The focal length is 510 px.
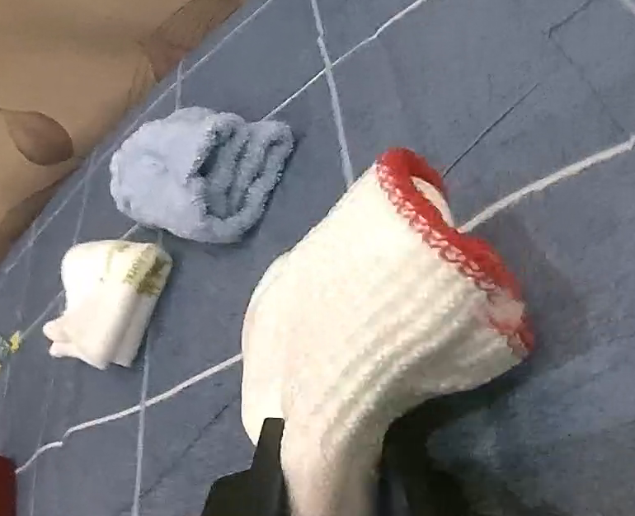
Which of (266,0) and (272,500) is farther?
(266,0)

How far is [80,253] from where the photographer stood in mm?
259

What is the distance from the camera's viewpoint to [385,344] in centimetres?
9.0

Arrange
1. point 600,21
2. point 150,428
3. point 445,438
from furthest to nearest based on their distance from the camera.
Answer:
point 150,428 → point 600,21 → point 445,438

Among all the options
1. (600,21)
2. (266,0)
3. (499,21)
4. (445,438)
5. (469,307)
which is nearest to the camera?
(469,307)

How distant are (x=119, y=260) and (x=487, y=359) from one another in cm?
19.2

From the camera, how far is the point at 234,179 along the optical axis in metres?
0.206

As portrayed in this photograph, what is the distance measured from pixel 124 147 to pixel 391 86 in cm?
15.2

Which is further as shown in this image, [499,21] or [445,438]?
[499,21]

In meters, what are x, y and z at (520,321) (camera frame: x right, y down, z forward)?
(0.038, 0.012, 0.090)

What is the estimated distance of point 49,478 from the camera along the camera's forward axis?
245 millimetres

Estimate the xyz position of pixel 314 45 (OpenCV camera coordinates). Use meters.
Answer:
(-0.002, -0.111, 0.249)

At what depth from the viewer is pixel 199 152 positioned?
194 millimetres

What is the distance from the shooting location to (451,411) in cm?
11.8

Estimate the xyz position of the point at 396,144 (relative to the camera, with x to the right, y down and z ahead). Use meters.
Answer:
(0.027, -0.040, 0.175)

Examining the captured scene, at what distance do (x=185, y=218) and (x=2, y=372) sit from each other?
0.327 meters

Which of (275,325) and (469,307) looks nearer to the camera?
(469,307)

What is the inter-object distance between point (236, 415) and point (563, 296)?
0.114 m

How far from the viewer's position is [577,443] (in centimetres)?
9.4

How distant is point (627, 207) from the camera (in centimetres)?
11.0

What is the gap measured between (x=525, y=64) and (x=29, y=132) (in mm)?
437

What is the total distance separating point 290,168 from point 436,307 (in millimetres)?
137

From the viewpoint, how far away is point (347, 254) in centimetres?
10.1
